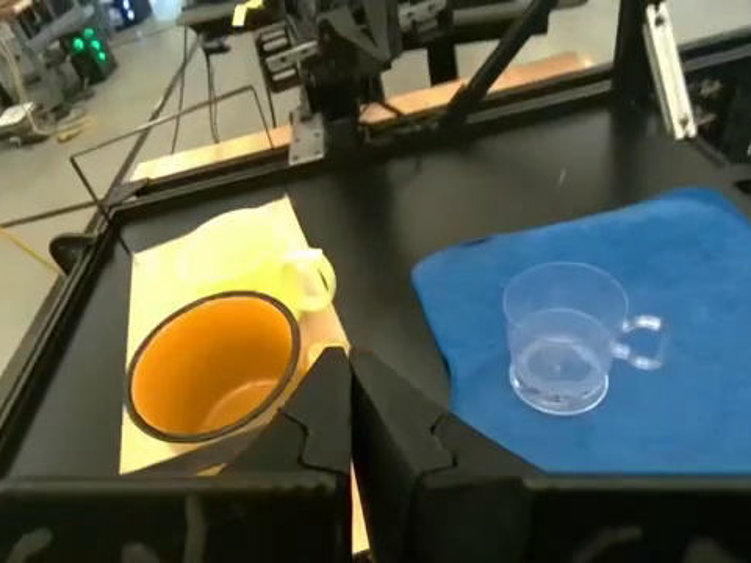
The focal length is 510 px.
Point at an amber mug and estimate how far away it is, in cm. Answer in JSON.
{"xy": [215, 360], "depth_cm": 34.4}
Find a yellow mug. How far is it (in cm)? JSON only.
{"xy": [240, 257], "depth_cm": 39.1}
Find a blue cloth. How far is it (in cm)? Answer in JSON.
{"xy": [695, 416], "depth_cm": 32.5}
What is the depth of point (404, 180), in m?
0.62
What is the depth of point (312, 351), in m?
0.38
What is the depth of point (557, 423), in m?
0.35
